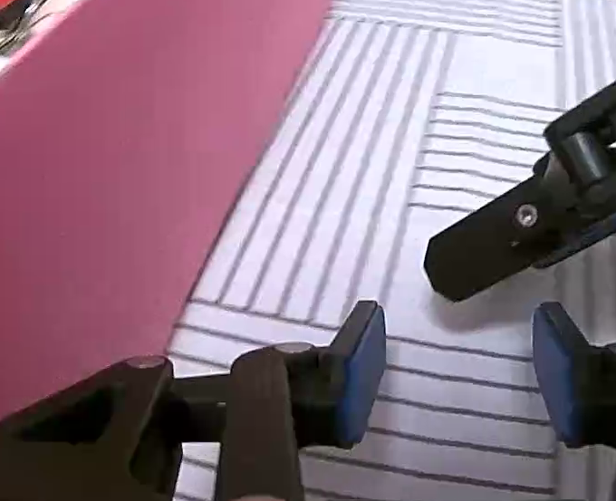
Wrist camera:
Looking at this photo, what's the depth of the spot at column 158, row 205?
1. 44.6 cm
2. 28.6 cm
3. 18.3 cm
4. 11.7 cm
3.
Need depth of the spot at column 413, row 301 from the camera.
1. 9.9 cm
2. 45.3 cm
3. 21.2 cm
3.
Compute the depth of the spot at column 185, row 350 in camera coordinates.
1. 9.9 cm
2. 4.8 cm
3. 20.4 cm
3.
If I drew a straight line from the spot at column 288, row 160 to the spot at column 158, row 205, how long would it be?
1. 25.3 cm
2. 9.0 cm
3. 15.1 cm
2.
